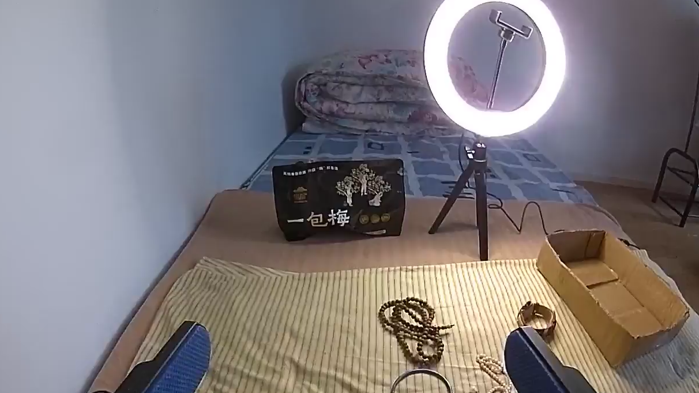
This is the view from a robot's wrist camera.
The black bag — how wide is it in reality?
Answer:
12.2 cm
Check the length of the black bag.
Answer:
23.5 cm
